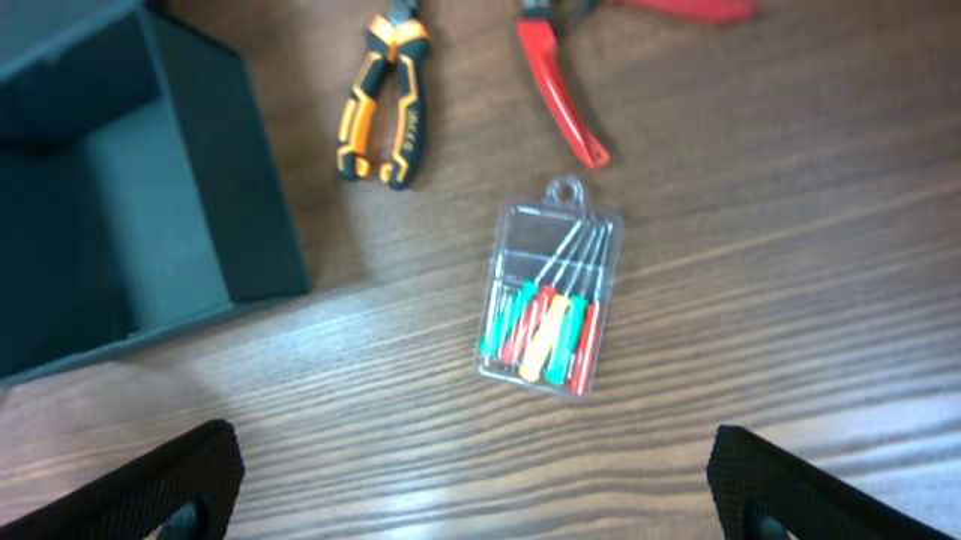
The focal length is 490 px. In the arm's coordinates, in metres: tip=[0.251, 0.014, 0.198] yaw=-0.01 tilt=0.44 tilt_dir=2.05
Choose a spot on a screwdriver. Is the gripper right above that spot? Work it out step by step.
Screwdriver: at (545, 338)
Where the gripper would land: (548, 314)
Offset right in the image ≈ -0.001 m
Offset up in the image ≈ -0.014 m
Image right, in the arm's axes = (cos(yaw), sin(yaw)) = (cos(-0.01), sin(-0.01)) = (1.000, -0.010)
Image up, in the arm's axes = (-sin(yaw), cos(yaw)) = (0.010, 1.000)
Move = offset right × image right + offset up × image up = -0.001 × (1.000, -0.010) + (-0.014) × (0.010, 1.000) = (-0.001, -0.014) m
Goal = tip + move = (0.251, 0.014) + (-0.001, -0.014) = (0.250, 0.000) m
Distance to move = √((-0.001)² + (-0.014)²) = 0.014 m
Lined up (within 0.02 m)? 0.014 < 0.02, so yes
